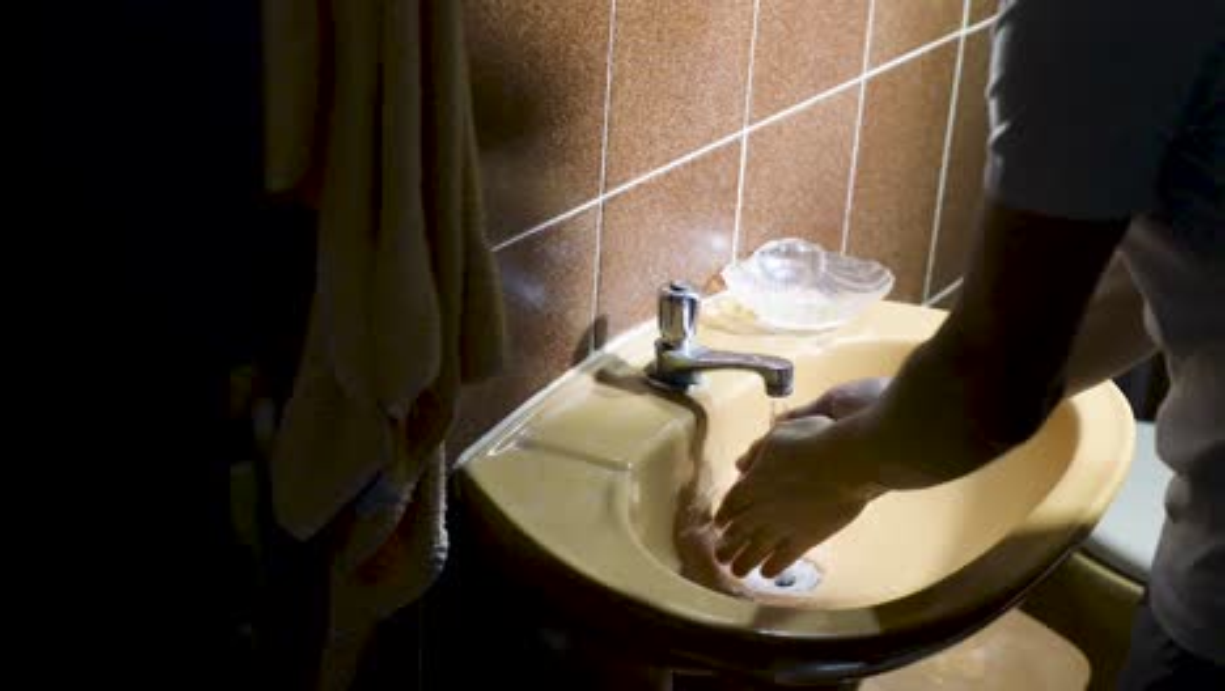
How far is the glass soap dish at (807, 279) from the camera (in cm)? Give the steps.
Edge pixels: (722, 279), (895, 279)
Physical size ≈ 15.0 cm
Apparent size = 895 - 722 = 173 px
Focal length ≈ 1660 px
Depth = focal length · physical size / apparent size = 1660 · 15.0 / 173 = 143.9 cm
